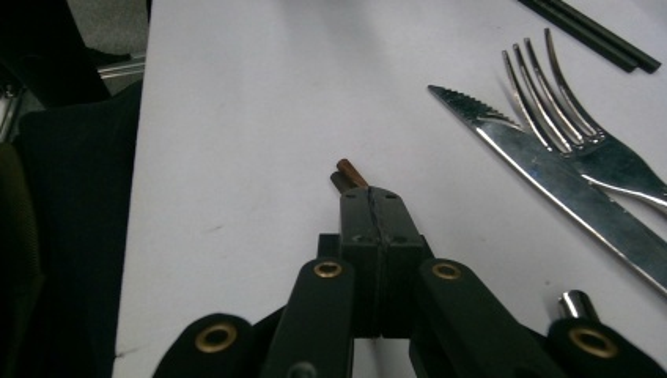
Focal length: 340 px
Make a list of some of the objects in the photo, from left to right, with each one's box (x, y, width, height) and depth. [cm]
silver table knife: [428, 85, 239, 211]; 10.6 cm
silver fork: [503, 28, 164, 186]; 12.7 cm
black chopstick: [519, 0, 142, 72]; 14.6 cm
shiny metal cylinder: [558, 290, 41, 31]; 9.6 cm

